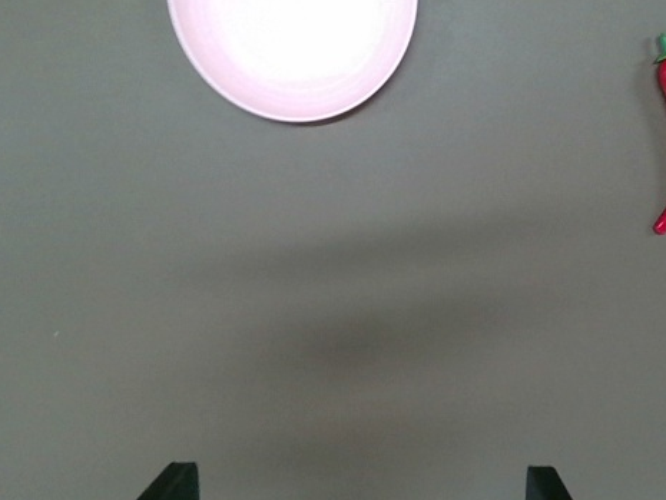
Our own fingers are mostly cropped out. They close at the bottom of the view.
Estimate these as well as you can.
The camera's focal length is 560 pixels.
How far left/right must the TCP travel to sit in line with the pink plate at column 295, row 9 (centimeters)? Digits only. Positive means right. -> -7.7
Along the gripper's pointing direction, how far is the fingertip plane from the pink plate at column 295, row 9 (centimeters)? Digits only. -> 31.7
